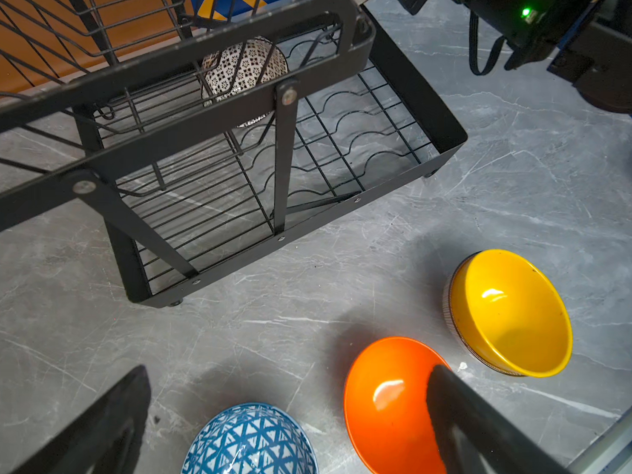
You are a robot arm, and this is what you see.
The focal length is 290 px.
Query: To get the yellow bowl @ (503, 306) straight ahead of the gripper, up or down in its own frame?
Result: In the gripper frame, pointing straight at the yellow bowl @ (503, 306) requires the gripper to move down.
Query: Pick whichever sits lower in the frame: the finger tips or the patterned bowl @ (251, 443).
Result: In the frame, the patterned bowl @ (251, 443) appears lower than the finger tips.
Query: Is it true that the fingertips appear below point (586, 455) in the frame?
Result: No.
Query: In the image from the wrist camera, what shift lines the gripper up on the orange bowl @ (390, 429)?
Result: Translate 3.8 inches to the right and 8.4 inches down.
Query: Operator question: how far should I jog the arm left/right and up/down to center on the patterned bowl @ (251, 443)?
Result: Approximately 1.6 inches to the left and 8.8 inches down.
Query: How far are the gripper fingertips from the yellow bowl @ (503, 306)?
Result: It's 12.7 inches.
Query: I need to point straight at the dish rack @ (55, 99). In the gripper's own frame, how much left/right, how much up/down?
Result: To center the dish rack @ (55, 99) on the tool axis, the gripper moves 3.0 inches to the left and 3.1 inches up.
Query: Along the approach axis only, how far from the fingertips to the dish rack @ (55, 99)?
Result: The dish rack @ (55, 99) is 1.4 inches ahead.
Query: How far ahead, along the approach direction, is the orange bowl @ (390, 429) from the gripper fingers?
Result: Close to 4.0 inches.
